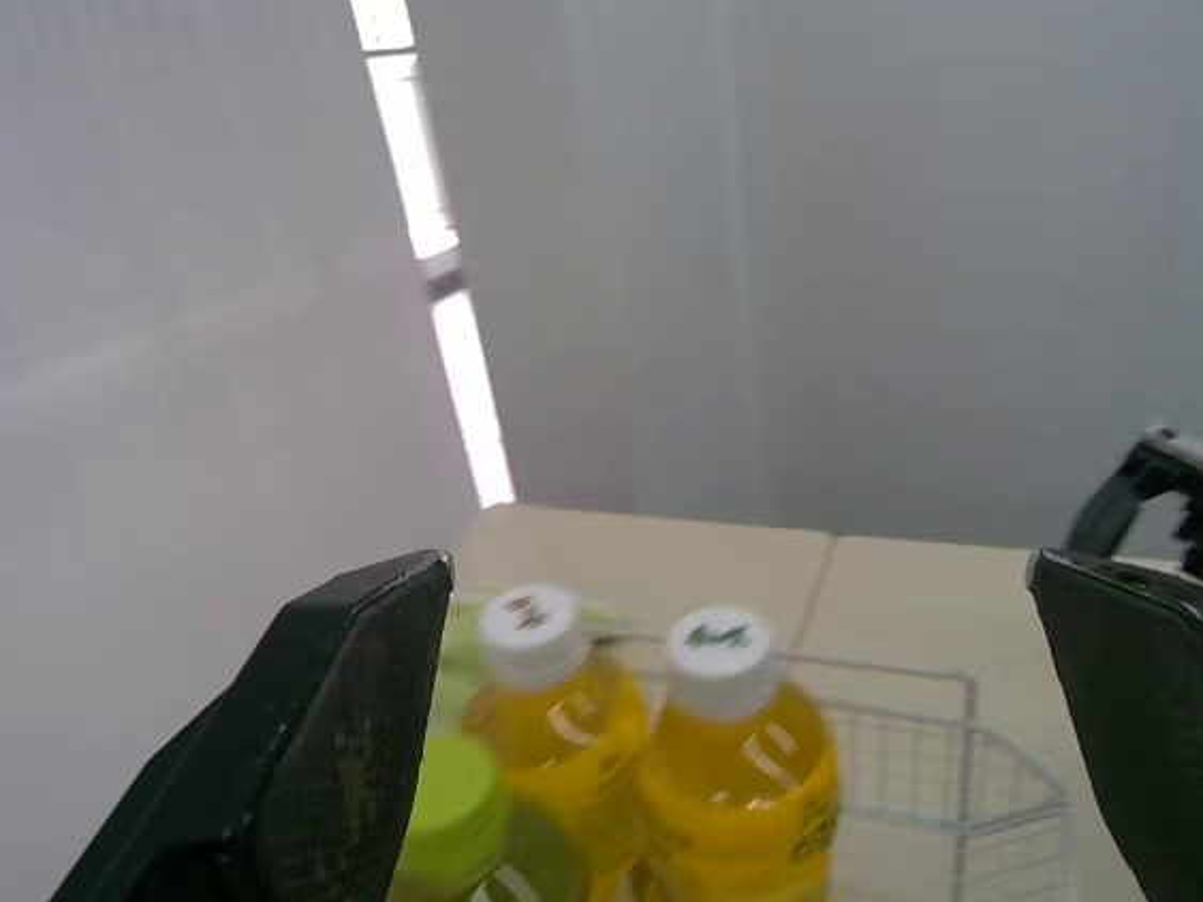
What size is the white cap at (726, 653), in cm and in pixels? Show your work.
Actual size ≈ 3.2 cm
Edge pixels: (726, 605), (726, 719)
Apparent size = 719 - 605 = 114 px
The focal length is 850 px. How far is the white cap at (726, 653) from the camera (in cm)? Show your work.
Depth = focal length · actual size / apparent size = 850 · 3.2 / 114 = 23.9 cm
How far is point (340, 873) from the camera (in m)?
0.07
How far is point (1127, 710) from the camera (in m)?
0.08
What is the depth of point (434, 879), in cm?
19.5
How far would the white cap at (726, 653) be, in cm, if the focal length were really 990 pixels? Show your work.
Depth = focal length · actual size / apparent size = 990 · 3.2 / 114 = 27.8 cm
